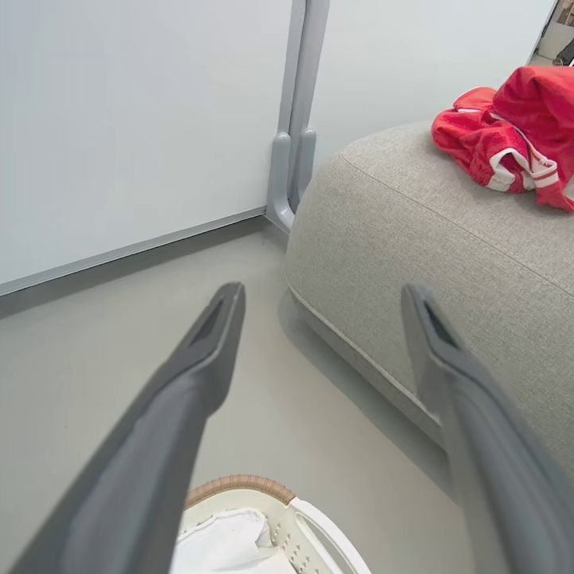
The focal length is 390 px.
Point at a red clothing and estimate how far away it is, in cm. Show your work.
Position in the image: (554, 130)
Endpoints: (545, 67), (545, 203)
Apparent span = 203 - 67 = 136 px
Physical span ≈ 12.9 cm
Depth = focal length · physical span / apparent span = 390 · 12.9 / 136 = 37.0 cm
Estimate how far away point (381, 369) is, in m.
0.501
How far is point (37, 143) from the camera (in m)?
0.478
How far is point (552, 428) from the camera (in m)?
0.361
